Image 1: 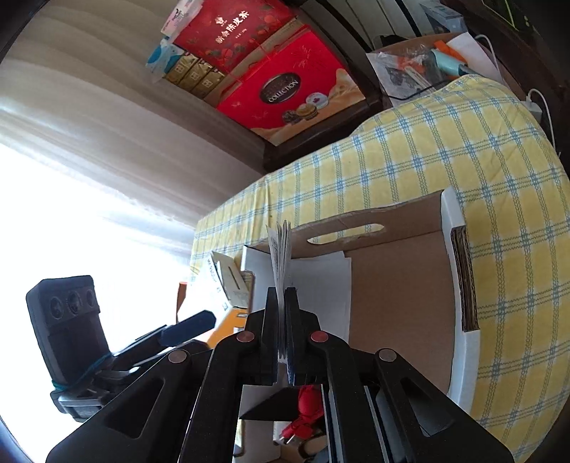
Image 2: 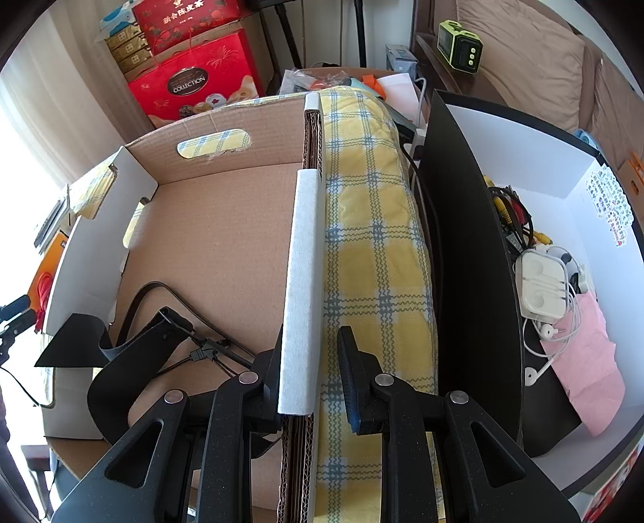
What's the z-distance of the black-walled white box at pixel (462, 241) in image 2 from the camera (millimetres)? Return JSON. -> {"result_mm": 150}
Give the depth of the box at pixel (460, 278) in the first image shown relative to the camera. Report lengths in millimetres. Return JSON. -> {"result_mm": 88}
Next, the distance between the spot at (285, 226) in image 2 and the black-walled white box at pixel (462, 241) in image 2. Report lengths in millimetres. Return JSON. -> {"result_mm": 123}
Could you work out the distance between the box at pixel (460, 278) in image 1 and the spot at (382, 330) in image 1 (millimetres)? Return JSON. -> {"result_mm": 83}
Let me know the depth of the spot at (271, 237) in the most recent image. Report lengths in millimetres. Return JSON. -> {"result_mm": 159}
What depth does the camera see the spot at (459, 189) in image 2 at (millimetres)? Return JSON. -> {"result_mm": 150}
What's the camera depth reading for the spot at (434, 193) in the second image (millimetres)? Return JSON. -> {"result_mm": 210}
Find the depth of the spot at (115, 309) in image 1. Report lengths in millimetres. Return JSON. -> {"result_mm": 442}
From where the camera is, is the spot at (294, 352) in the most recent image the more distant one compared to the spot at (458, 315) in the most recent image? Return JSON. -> {"result": false}
